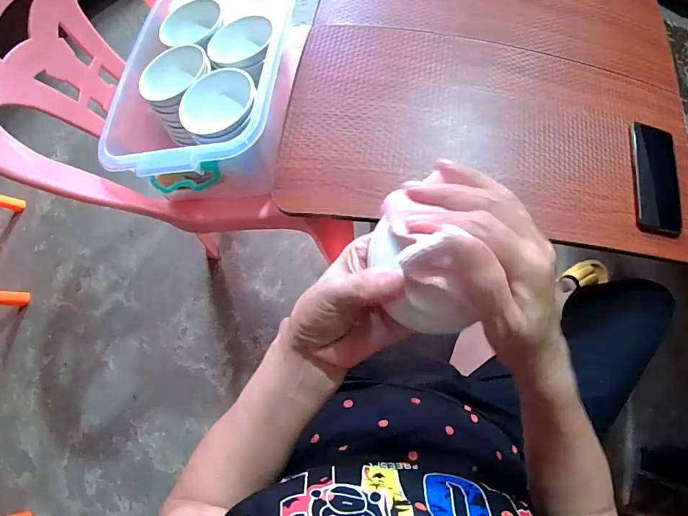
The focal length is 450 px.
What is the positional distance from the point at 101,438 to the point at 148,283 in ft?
1.41

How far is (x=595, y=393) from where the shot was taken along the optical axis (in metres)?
0.47

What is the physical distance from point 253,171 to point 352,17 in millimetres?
265

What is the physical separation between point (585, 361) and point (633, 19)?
608mm

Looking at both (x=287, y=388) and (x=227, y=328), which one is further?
(x=227, y=328)

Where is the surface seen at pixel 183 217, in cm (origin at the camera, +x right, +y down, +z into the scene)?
(-25.1, -6.7, 66.0)

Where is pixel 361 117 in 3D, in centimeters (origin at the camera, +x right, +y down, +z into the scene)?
(1.7, -17.9, 54.8)

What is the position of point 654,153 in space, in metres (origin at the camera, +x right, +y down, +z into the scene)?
(0.422, -0.166, 0.504)

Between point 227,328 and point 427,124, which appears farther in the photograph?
point 227,328

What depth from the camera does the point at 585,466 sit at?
0.30 metres

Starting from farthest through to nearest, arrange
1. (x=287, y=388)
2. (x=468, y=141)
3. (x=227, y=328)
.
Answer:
1. (x=227, y=328)
2. (x=468, y=141)
3. (x=287, y=388)

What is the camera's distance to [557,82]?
21.56 inches

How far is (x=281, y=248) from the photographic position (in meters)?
1.10

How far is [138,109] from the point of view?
0.64 m

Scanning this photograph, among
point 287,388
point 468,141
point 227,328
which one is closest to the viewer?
point 287,388

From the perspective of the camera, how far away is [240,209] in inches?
26.14

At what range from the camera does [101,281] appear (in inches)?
43.09

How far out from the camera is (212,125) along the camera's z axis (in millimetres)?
516

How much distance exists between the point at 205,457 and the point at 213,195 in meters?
0.41

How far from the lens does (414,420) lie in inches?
16.03

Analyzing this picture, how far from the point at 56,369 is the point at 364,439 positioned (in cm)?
106.5

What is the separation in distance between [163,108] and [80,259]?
80.4 centimetres

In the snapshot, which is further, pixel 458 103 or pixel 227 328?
pixel 227 328
